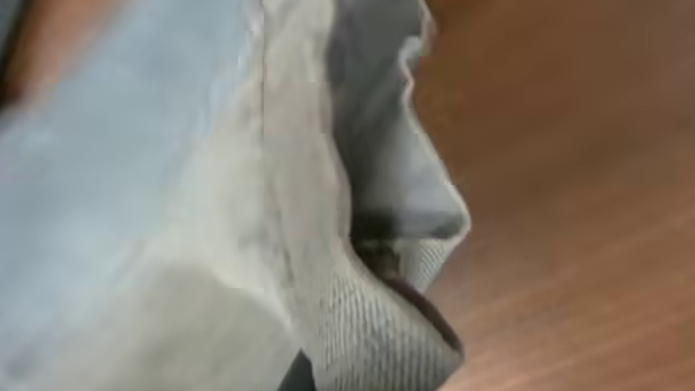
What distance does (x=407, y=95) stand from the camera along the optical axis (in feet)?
0.612

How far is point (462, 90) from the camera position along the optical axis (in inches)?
7.14

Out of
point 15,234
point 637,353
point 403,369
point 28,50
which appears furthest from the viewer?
point 15,234

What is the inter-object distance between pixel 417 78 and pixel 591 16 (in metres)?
0.060

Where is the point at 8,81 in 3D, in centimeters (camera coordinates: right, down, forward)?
(-15.9, -5.4, 24.5)

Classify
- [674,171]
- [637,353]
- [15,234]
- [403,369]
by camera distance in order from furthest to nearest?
[15,234] → [637,353] → [674,171] → [403,369]

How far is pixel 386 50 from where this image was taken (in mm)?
182

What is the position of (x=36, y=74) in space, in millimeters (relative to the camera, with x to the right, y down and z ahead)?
(-142, -55, 238)

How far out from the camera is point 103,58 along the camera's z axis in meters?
0.222

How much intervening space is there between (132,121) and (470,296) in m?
0.161

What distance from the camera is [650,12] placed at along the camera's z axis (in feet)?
0.512

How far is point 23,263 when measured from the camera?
10.42 inches

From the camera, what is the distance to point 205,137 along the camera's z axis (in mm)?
217

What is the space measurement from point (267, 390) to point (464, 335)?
7.9cm

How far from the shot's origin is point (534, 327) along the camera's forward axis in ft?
0.654

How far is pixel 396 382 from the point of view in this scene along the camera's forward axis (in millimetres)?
72

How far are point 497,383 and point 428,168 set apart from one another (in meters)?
0.094

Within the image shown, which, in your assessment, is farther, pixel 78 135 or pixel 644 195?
pixel 78 135

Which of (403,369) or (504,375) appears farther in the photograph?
(504,375)

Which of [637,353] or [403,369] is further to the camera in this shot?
[637,353]

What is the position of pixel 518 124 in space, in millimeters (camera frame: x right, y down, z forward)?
(60, -25, 179)

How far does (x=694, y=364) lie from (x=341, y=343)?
0.539ft

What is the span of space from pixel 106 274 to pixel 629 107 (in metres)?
0.228
